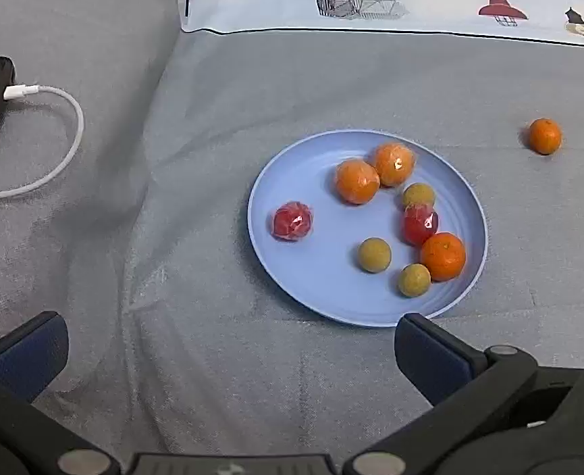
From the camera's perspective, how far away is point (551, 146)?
1.550 feet

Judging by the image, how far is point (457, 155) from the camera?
0.48m

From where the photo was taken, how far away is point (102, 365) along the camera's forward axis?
0.951 ft

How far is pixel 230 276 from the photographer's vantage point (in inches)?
15.23

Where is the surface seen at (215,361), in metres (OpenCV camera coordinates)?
(-0.053, 0.089, 0.348)

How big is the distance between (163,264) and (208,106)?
20.1 cm

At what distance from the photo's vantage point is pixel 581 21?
2.086 feet

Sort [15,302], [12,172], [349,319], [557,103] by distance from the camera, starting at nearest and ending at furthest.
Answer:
1. [15,302]
2. [12,172]
3. [349,319]
4. [557,103]

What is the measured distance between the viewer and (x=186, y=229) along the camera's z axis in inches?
16.10

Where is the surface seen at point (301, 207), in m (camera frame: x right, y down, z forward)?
(0.008, -0.024, 0.398)

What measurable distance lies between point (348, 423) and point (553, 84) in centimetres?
48.5

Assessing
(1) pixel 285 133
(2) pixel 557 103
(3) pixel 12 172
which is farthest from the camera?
(2) pixel 557 103

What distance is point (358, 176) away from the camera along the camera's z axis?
1.378 ft

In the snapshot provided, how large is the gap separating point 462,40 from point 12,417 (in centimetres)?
66.1

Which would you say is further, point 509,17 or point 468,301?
point 509,17

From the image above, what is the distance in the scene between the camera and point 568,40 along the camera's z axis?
609 mm

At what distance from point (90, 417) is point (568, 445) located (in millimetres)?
264

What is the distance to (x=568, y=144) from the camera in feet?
1.61

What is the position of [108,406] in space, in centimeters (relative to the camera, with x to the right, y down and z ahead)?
(-11.0, 10.6, 28.4)

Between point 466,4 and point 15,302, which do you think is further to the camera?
point 466,4

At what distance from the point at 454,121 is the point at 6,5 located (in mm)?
446

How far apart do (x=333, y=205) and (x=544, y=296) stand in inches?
7.87

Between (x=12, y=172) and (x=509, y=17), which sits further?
(x=509, y=17)
